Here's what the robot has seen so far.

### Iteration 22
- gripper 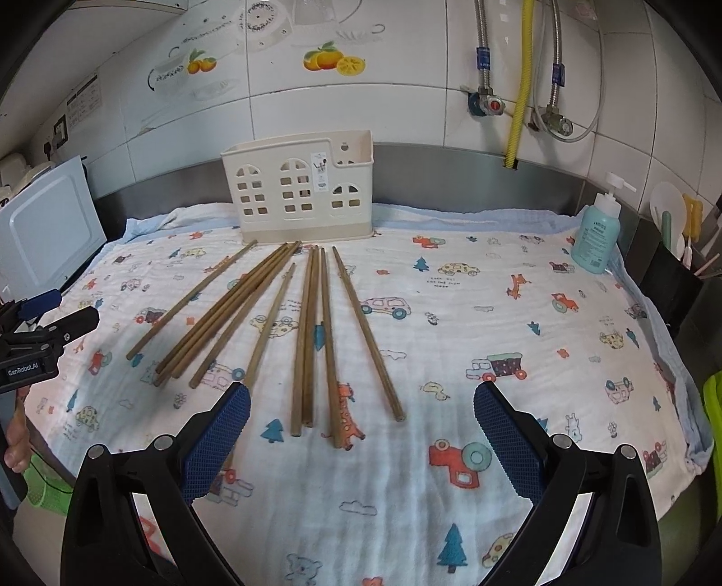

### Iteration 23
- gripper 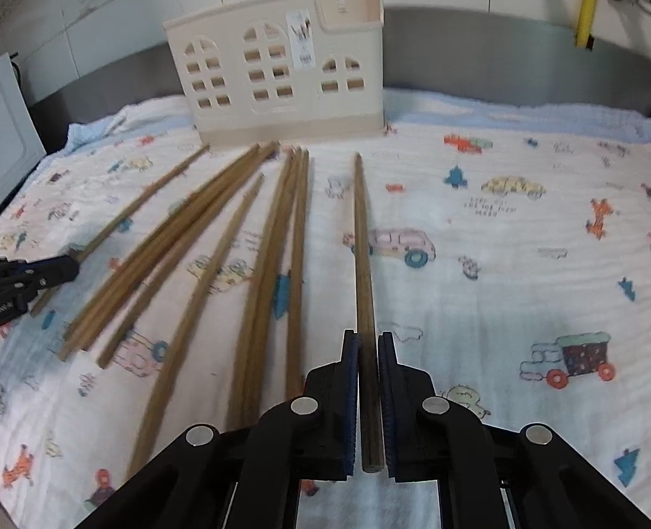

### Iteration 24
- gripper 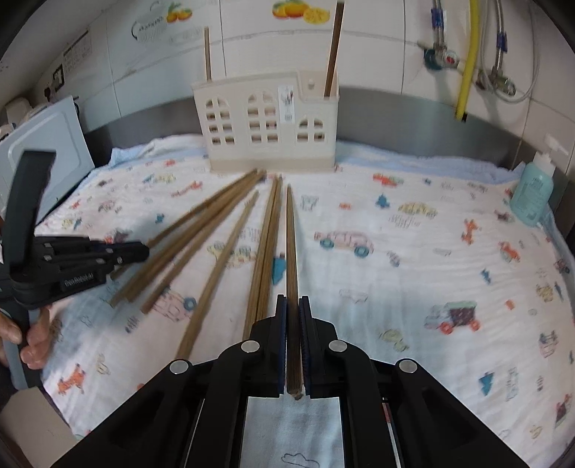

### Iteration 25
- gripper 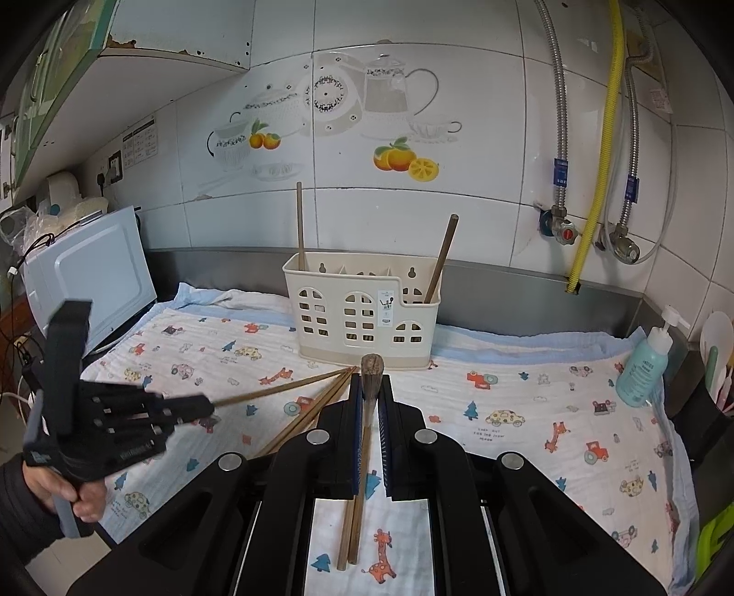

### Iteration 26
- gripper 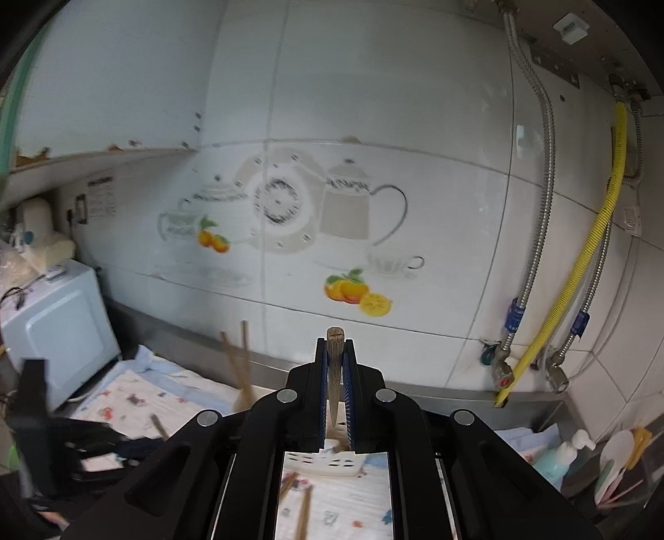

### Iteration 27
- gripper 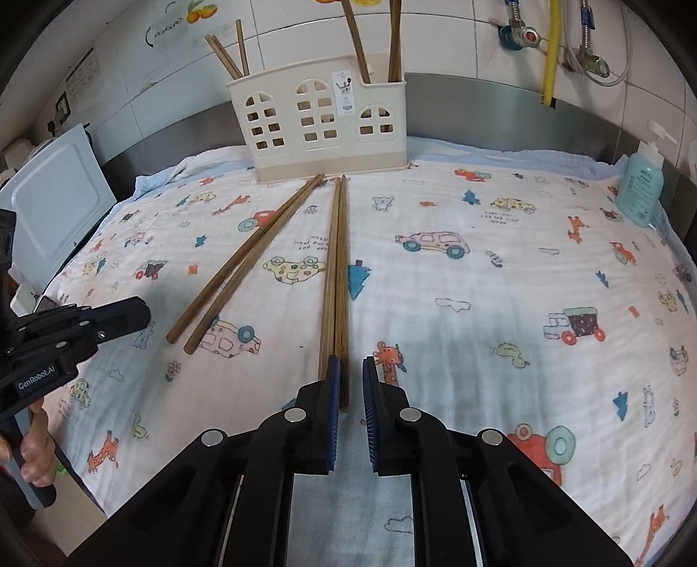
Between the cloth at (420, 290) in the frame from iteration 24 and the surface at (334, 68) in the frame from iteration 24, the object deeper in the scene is the surface at (334, 68) in the frame from iteration 24.
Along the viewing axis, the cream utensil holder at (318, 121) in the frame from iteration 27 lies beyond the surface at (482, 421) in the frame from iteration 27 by 133 mm.
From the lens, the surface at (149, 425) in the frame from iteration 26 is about 346 mm away.
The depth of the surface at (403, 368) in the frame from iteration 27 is 134 mm.
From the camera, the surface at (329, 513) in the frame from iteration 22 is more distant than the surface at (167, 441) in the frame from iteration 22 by 72 mm.
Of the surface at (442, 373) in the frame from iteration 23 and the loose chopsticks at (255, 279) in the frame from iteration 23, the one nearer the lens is the surface at (442, 373) in the frame from iteration 23.
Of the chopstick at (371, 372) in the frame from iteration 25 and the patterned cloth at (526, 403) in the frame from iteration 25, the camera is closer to the chopstick.
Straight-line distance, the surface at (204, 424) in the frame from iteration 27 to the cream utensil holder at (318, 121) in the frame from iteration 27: 288 mm.
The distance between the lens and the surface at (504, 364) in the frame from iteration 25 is 386 mm.
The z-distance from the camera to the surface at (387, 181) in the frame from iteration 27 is 267 mm.
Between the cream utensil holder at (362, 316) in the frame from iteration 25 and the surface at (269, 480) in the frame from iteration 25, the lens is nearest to the surface at (269, 480) in the frame from iteration 25.
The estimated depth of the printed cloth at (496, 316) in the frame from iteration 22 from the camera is 254 mm.
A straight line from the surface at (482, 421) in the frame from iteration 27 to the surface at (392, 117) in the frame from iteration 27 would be 283 mm long.
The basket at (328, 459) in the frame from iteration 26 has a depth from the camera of 302 mm.
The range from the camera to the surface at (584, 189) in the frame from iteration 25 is 316 mm.
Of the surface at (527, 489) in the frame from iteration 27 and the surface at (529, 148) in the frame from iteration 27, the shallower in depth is the surface at (527, 489) in the frame from iteration 27.
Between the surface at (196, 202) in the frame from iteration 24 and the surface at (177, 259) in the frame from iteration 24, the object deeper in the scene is the surface at (196, 202) in the frame from iteration 24.
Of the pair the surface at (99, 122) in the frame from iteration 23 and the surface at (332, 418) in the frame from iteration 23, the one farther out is the surface at (99, 122) in the frame from iteration 23.
